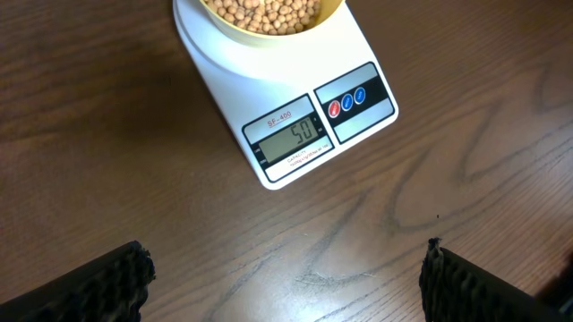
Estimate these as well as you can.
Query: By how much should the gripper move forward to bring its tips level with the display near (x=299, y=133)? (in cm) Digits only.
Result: 16.8
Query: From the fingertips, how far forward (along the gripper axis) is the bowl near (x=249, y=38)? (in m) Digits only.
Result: 0.147
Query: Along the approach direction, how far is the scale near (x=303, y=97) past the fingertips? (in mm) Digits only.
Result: 183
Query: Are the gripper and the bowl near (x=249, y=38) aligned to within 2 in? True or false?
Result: False.
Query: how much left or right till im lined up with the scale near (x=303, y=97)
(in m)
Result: right: 0.012
